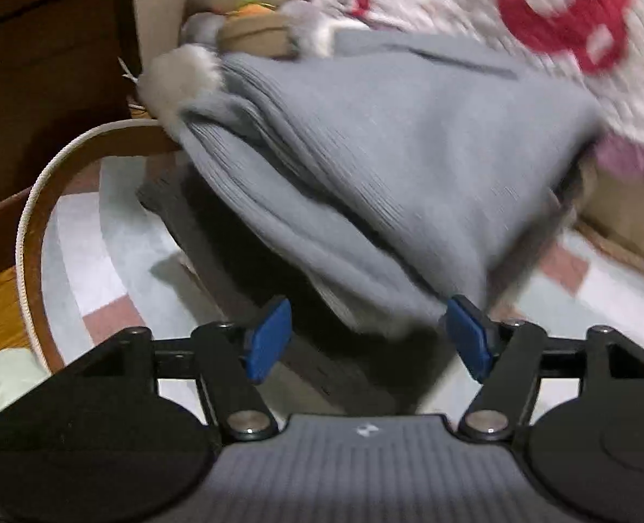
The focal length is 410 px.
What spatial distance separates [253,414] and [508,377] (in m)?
0.049

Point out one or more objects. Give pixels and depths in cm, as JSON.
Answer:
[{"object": "folded grey knit garment", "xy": [387, 156], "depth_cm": 19.4}]

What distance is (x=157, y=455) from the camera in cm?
5.6

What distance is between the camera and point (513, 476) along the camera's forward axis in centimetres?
5.0

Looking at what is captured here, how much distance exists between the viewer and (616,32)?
0.285m

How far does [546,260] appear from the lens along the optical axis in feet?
1.314

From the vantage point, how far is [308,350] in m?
0.223

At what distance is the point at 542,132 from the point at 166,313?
0.332 m

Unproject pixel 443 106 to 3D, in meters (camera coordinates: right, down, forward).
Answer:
(0.074, -0.094, 0.227)

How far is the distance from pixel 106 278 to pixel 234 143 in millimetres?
229

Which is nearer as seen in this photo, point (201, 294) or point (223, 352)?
point (223, 352)

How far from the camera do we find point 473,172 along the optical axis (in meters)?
0.191

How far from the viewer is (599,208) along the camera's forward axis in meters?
0.431

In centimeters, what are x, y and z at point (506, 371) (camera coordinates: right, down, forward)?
(3.7, 2.4, 7.5)

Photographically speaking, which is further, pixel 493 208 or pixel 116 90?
pixel 116 90

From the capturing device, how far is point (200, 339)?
9.6 cm

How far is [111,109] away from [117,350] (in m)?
0.390

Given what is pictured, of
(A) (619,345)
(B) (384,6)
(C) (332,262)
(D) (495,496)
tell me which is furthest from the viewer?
(B) (384,6)
